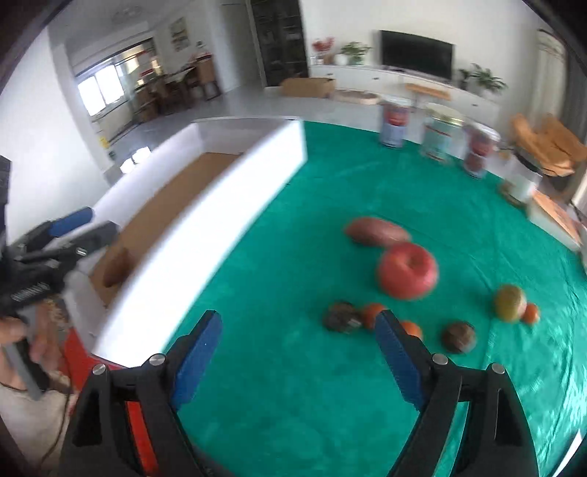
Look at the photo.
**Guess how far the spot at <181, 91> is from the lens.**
The camera is 274.9 centimeters from the spot at <181, 91>.

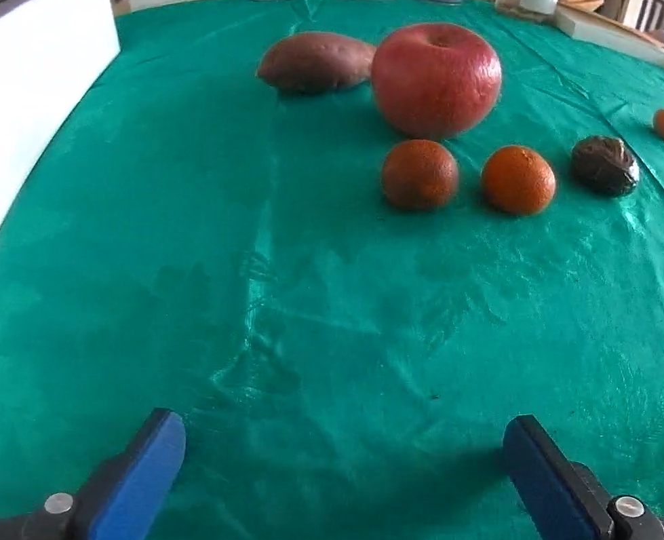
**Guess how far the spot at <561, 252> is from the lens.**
The camera is 16.2 centimeters from the spot at <561, 252>.

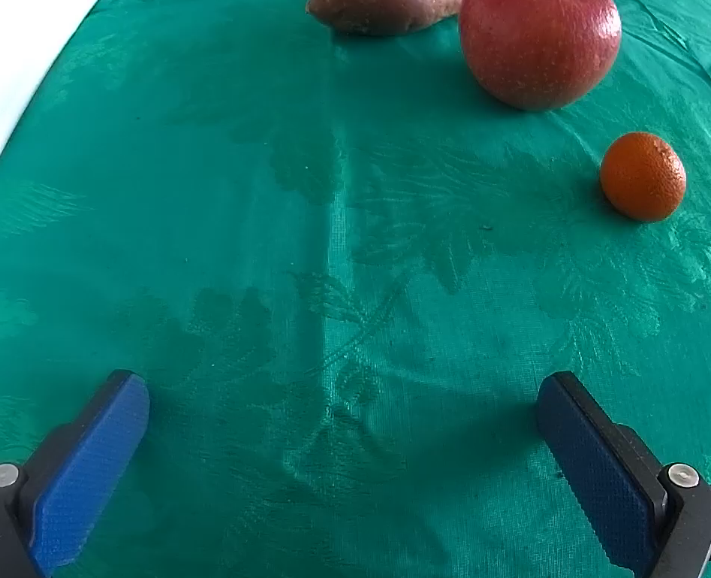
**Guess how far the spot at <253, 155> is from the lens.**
The camera is 15.8 centimeters from the spot at <253, 155>.

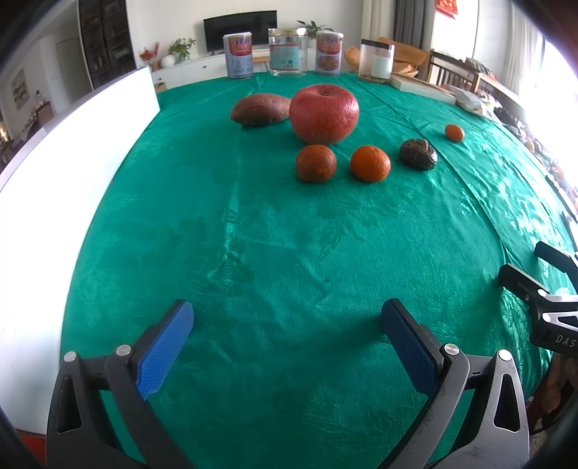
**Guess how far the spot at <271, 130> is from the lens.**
The camera is 23.1 centimeters from the spot at <271, 130>.

